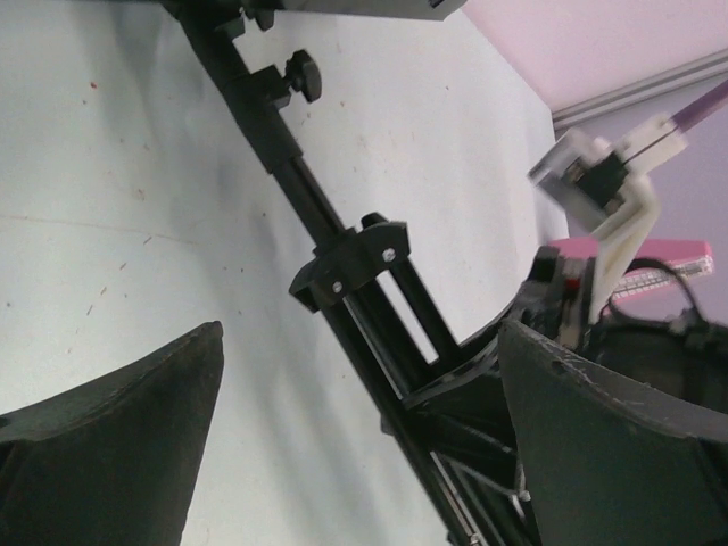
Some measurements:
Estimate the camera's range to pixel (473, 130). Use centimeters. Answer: About 60.4 cm from the camera.
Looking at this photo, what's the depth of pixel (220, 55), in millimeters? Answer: Its depth is about 249 mm.
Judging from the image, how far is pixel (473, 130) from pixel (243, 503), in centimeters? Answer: The distance is about 49.6 cm.
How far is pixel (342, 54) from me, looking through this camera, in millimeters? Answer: It's about 415 mm away.
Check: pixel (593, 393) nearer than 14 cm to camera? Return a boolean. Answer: true
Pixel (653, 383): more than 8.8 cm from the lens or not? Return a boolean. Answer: true
